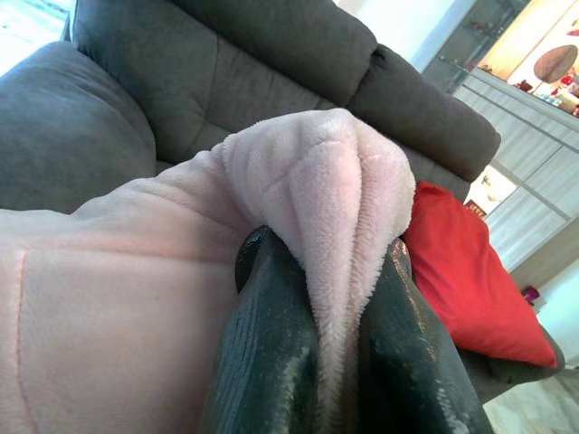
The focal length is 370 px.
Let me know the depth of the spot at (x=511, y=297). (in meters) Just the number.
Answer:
1.057
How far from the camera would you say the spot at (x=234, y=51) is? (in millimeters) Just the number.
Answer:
877
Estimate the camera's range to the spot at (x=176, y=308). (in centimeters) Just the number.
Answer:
9.2
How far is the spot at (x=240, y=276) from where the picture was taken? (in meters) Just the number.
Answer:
0.087
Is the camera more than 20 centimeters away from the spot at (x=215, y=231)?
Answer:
no
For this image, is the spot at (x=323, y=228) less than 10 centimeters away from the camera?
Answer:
yes
